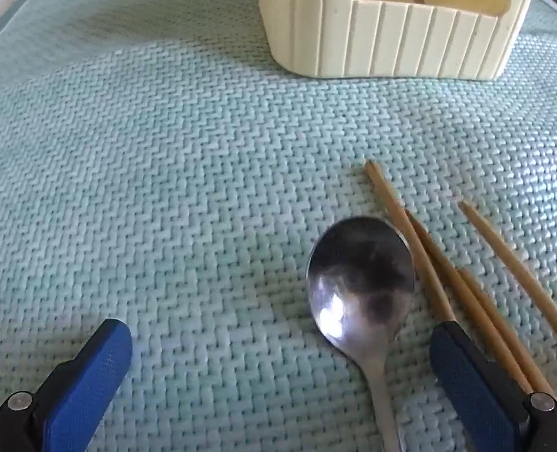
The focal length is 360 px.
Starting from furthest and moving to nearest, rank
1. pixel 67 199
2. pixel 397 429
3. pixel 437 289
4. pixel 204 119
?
1. pixel 204 119
2. pixel 67 199
3. pixel 437 289
4. pixel 397 429

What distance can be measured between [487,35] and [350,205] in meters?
0.140

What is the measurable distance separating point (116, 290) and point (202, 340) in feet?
0.126

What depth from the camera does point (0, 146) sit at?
0.560 ft

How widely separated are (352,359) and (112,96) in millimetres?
185

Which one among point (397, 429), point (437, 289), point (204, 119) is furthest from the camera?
point (204, 119)

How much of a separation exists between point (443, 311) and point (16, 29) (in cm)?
44.6

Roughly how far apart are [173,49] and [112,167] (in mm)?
102

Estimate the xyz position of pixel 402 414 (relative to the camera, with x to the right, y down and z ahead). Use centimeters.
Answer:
(3.9, 6.0, 9.9)

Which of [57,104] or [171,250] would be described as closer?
[171,250]

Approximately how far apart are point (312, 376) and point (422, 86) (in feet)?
0.549

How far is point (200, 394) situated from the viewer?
0.344 ft

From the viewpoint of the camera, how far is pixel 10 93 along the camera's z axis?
7.72 inches

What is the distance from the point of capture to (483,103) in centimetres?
18.1

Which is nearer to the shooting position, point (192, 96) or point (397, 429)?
point (397, 429)

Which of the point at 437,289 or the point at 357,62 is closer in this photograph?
the point at 437,289

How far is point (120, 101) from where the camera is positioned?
18.3 cm

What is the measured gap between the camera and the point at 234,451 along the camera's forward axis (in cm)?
9.5

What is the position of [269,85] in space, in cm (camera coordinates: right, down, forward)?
(-0.5, -7.6, 18.8)

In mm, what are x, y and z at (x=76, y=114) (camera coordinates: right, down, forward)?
(-117, -64, 179)

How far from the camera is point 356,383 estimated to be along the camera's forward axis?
0.106 metres

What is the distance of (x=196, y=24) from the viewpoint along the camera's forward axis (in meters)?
0.233

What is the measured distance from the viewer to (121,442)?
9.4cm
